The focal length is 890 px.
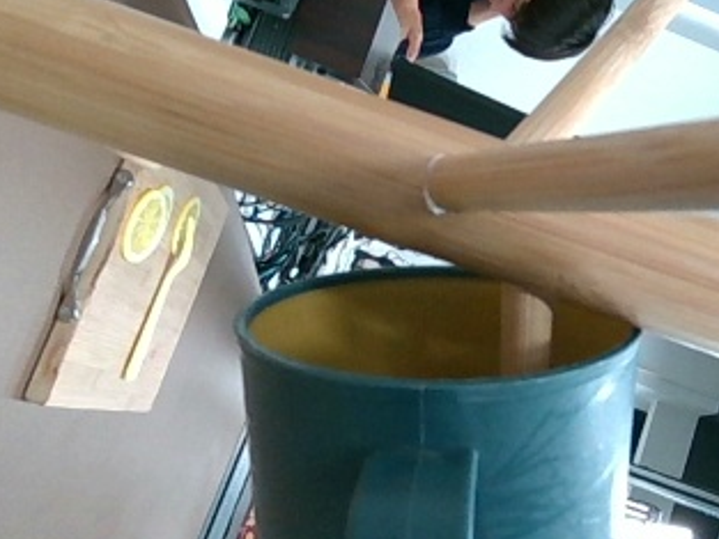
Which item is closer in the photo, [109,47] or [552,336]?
[109,47]

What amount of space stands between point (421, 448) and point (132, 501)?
109.3cm

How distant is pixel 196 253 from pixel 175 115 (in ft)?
2.569

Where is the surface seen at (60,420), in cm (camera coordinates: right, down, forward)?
(-24.3, 12.6, 76.1)

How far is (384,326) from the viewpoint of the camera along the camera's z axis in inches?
7.76

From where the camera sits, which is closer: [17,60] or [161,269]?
[17,60]

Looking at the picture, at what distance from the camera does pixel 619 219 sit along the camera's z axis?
15.9cm

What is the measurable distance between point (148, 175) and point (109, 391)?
21.5cm

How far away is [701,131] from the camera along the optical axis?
0.107 metres

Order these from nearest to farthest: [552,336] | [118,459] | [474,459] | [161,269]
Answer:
[474,459] → [552,336] → [161,269] → [118,459]

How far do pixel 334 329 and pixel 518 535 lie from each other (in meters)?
0.069

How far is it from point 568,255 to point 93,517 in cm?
92.1

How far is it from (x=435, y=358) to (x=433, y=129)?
0.189 ft

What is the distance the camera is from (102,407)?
2.612 feet

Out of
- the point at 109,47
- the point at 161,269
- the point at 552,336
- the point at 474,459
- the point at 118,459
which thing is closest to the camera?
the point at 474,459

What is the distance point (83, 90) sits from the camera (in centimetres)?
16.4

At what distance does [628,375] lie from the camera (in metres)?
0.150

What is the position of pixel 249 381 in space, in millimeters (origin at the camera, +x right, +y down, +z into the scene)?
(-18, 19, 155)

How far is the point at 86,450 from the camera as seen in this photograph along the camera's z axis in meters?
0.869

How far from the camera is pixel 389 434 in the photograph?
0.133 meters

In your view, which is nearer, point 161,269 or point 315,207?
point 315,207

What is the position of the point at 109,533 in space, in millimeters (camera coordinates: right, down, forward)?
(-295, 316, 1084)

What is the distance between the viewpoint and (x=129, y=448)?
103.1 cm
